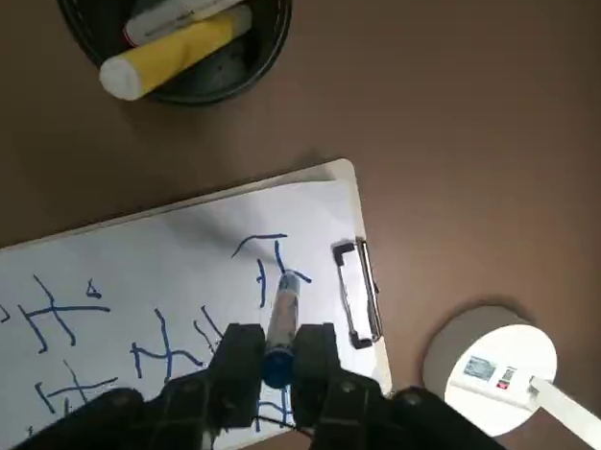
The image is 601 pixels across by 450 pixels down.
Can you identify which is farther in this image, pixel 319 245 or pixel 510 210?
pixel 510 210

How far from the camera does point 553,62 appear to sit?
0.297m

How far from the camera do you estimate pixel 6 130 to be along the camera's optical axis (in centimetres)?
22.6

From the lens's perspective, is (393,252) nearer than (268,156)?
No

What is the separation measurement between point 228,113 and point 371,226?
0.138 m

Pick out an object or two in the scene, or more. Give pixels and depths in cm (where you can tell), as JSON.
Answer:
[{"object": "black cup", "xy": [222, 76], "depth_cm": 24.3}, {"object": "blue pen", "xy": [281, 325]}, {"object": "paper", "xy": [178, 242], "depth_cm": 26.3}]

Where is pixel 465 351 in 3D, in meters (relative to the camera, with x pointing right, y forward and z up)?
(0.138, 0.306, -0.106)

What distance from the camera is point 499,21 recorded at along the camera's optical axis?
0.279 metres

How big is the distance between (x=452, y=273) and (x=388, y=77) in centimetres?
17.6

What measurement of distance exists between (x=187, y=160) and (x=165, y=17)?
0.298 feet

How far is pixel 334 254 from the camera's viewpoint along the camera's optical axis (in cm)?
29.0

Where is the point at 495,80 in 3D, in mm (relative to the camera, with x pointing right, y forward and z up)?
(154, 290, 115)

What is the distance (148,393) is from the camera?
287 mm

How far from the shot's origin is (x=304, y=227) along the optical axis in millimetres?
281

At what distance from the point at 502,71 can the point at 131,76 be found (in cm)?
27.8

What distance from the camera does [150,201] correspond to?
0.836 ft

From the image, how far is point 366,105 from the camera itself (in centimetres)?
27.1

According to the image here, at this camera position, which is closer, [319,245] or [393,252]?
[319,245]
